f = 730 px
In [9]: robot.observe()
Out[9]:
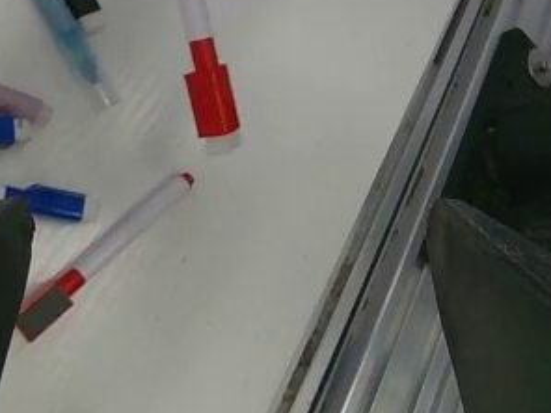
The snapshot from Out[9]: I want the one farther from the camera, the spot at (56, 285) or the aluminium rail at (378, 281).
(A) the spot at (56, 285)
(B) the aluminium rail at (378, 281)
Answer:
(B) the aluminium rail at (378, 281)
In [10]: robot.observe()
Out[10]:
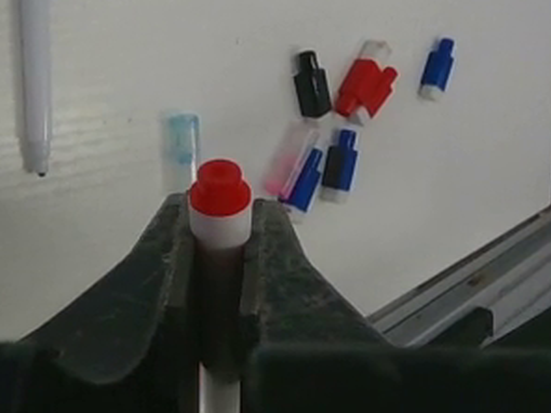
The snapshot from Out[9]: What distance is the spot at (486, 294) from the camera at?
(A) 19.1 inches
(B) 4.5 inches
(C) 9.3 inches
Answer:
(B) 4.5 inches
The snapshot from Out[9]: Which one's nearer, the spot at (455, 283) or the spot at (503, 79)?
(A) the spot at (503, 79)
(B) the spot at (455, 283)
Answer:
(B) the spot at (455, 283)
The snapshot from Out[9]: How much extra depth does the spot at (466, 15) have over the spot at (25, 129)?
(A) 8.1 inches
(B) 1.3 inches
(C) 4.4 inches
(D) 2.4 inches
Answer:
(A) 8.1 inches
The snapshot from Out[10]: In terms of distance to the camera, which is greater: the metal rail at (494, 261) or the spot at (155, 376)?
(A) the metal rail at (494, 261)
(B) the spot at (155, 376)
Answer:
(A) the metal rail at (494, 261)
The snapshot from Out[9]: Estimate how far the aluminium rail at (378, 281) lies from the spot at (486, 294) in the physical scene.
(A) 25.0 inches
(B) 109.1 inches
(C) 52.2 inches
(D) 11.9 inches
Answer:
(D) 11.9 inches
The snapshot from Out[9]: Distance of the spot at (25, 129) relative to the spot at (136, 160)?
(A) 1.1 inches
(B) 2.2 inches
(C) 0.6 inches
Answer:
(B) 2.2 inches
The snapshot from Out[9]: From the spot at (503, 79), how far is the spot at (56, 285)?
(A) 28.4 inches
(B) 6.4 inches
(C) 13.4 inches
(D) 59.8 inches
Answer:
(C) 13.4 inches
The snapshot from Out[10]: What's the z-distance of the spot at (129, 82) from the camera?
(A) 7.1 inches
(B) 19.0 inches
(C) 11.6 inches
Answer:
(C) 11.6 inches
